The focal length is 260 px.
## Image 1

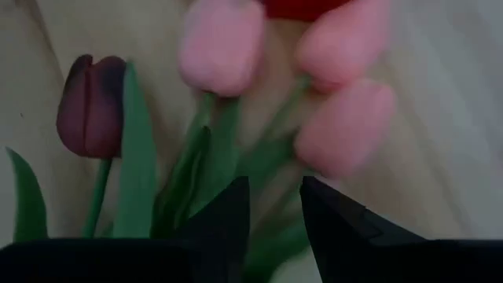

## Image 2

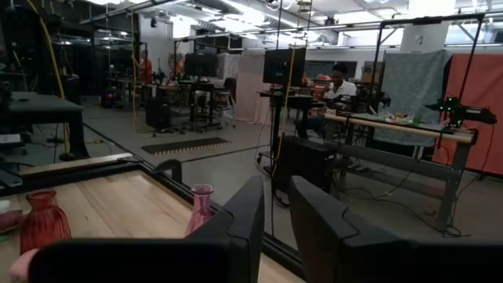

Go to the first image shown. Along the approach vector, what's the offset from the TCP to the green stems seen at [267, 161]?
1.9 cm
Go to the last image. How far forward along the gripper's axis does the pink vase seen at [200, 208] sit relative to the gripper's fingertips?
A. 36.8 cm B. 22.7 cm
B.
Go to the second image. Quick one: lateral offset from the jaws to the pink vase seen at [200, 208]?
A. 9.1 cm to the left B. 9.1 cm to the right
A.
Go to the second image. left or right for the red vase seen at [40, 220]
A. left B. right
A.
